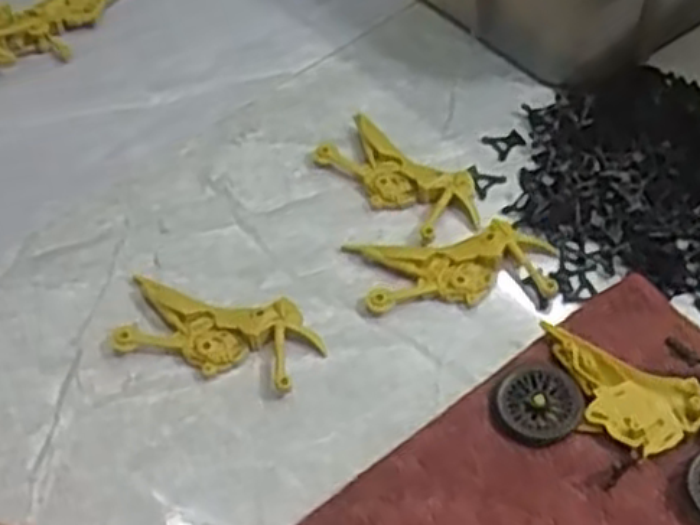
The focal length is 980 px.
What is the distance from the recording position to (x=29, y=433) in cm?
45.2

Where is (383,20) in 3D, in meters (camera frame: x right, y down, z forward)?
(0.022, -0.161, 0.651)

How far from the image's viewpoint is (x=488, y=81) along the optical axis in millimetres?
605

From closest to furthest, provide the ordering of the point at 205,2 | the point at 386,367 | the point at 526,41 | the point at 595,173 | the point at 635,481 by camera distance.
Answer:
the point at 635,481 < the point at 386,367 < the point at 595,173 < the point at 526,41 < the point at 205,2

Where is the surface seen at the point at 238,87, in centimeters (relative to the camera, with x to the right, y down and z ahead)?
(-6.9, -11.0, 60.9)

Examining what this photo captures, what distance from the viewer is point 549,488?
418 mm

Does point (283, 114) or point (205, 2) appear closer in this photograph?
point (283, 114)

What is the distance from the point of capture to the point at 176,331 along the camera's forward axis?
1.571ft

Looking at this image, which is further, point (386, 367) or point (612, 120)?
point (612, 120)

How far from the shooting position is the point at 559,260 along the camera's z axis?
19.93 inches

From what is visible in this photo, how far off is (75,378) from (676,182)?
1.072ft

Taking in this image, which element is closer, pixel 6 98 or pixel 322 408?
pixel 322 408

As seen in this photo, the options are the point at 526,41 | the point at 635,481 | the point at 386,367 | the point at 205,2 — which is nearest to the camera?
the point at 635,481

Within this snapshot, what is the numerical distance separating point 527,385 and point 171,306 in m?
0.18

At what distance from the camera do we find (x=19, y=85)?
2.078 ft

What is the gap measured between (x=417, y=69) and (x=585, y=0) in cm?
12.0

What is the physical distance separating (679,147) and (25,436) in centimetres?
37.0

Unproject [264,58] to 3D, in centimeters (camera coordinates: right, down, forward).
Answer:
(-5.5, -13.1, 62.6)

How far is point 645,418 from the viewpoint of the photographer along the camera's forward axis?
1.413 feet

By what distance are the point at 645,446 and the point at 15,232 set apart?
1.129 feet

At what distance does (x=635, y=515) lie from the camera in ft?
1.34

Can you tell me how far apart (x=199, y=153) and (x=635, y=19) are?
26.2 centimetres

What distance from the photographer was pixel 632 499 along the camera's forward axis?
41.3 cm
